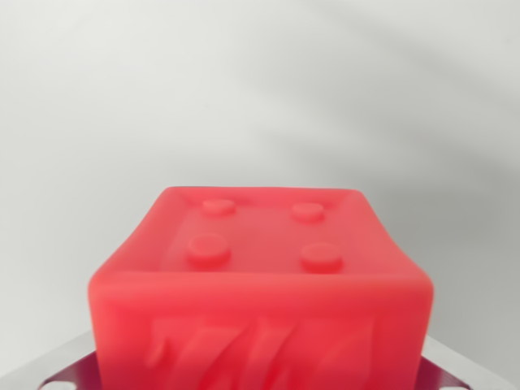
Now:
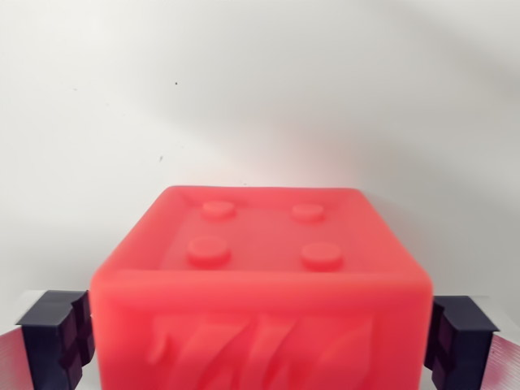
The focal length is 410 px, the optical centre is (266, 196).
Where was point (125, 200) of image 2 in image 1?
[190, 127]
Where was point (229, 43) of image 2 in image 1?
[235, 52]
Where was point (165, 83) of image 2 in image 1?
[207, 71]
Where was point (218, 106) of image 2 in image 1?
[231, 81]
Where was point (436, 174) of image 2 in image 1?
[332, 108]
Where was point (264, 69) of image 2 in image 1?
[251, 63]
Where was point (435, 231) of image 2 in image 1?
[335, 136]
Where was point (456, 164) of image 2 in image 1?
[341, 103]
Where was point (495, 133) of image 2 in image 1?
[356, 87]
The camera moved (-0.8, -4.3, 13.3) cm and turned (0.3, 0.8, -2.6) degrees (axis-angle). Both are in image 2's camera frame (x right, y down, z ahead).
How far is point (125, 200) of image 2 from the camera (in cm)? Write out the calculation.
In image 1: (190, 127)
Lens distortion: small
Corrected for the turn = (190, 127) rotated by (-0.3, -0.8, 2.6) degrees = (187, 126)
Shift in y = 126 - 200 = -74 px
Pixels from centre = 126 - 196 = -70 px
Depth = (focal length · move down - pixels from centre · move ahead) / shift = (410 · (-4.3) - (-70) · 13.3) / (-74) = (-1763 - (-931)) / (-74) = -832 / (-74) = 11.2 cm
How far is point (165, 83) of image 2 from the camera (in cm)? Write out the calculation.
In image 1: (207, 71)
Lens distortion: small
Corrected for the turn = (207, 71) rotated by (-0.3, -0.8, 2.6) degrees = (207, 70)
Shift in x = 207 - 165 = 42 px
Pixels from centre = 207 - 266 = -59 px
Depth = (focal length · move right - pixels from centre · move ahead) / shift = (410 · (-0.8) - (-59) · 13.3) / 42 = (-328 - (-784.7)) / 42 = 456.7 / 42 = 10.9 cm
